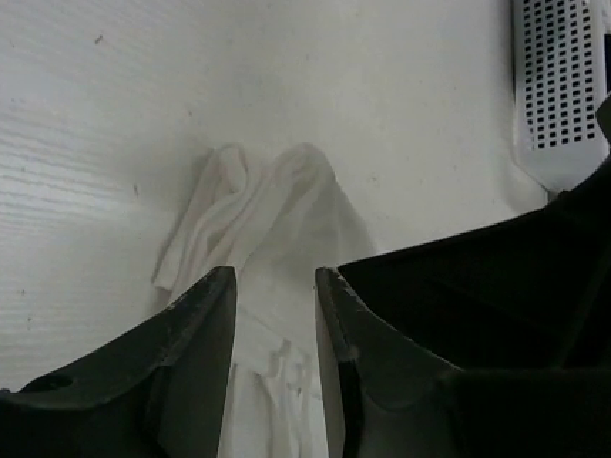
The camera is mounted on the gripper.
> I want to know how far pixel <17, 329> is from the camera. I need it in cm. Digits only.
19.6
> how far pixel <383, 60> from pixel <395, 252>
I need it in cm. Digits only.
26.2
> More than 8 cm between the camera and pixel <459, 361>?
Yep
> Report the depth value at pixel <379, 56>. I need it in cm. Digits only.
41.8
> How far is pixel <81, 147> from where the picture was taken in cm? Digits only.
21.9
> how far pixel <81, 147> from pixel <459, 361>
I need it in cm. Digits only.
16.4
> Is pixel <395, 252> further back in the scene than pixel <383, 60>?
Nope
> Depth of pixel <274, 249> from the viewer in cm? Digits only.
30.1
